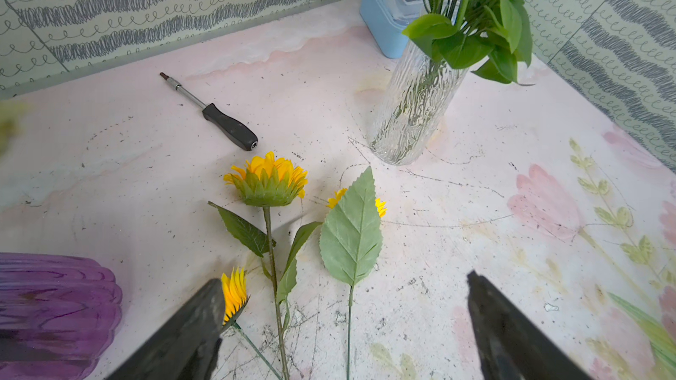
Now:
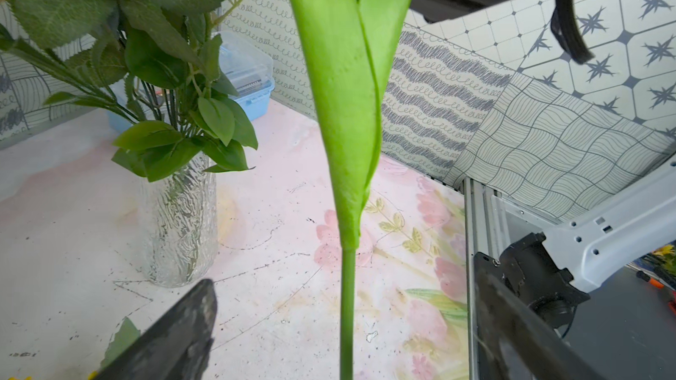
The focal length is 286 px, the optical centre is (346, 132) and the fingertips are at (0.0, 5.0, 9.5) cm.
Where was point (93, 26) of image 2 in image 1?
out of view
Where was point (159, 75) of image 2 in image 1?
out of view
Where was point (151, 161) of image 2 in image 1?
[445, 50]
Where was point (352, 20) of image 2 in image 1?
out of view
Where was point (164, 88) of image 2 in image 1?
out of view
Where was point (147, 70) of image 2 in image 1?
out of view
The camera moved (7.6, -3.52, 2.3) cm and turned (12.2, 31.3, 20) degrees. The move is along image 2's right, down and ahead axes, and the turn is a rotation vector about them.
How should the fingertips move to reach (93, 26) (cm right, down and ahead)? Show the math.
In image 1: out of view, so can't triangulate
Depth by eye ≈ 14.4 cm
Right of the camera ≈ -12.8 cm
Down from the camera ≈ -5.1 cm
Offset = (right, down, depth) - fingertips = (-12.8, -5.1, 14.4) - (0.0, 5.0, 9.5) = (-12.8, -10.1, 4.9) cm
Between the fingers? no
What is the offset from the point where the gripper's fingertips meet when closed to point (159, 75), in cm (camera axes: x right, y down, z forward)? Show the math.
In image 1: out of view, so can't triangulate
Depth by eye ≈ 23.5 cm
Right of the camera ≈ -15.5 cm
Down from the camera ≈ -4.4 cm
Offset = (right, down, depth) - fingertips = (-15.5, -4.4, 23.5) - (0.0, 5.0, 9.5) = (-15.5, -9.4, 14.0) cm
Between the fingers? no
